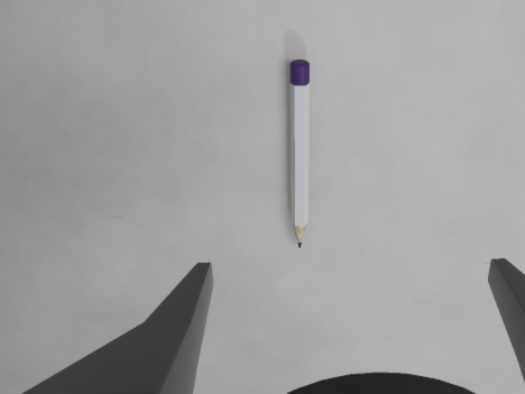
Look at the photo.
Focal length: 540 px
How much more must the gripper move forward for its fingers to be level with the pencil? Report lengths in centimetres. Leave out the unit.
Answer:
14.9
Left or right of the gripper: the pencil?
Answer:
left
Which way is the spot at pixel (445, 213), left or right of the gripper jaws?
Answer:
right
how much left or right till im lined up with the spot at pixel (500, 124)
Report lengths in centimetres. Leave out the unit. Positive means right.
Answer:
9.6
